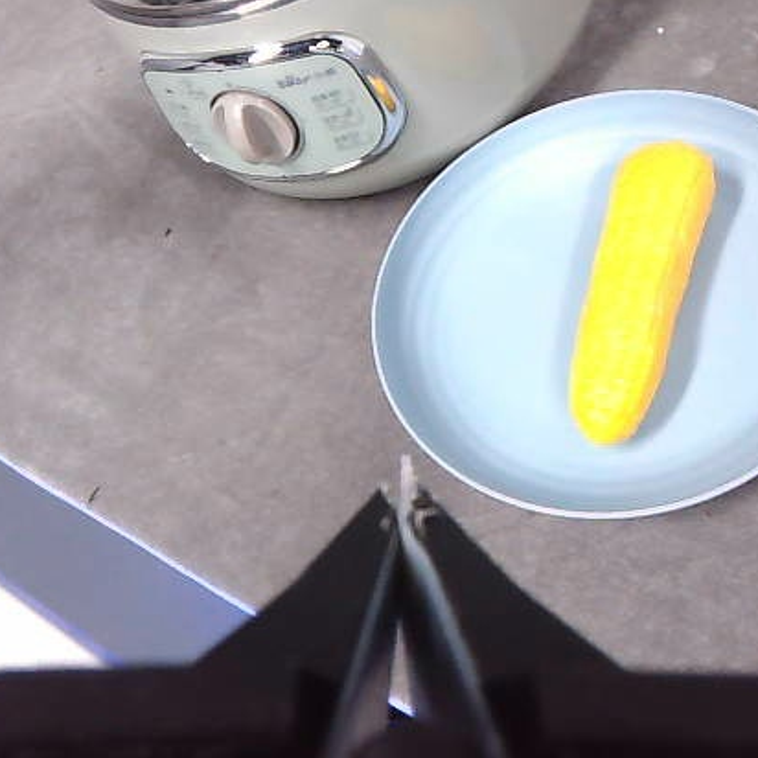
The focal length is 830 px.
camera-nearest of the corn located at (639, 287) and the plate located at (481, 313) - The corn.
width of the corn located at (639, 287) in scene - 3.6 cm.
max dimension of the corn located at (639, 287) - 13.0 cm.
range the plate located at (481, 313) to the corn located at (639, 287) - 8.3 cm.
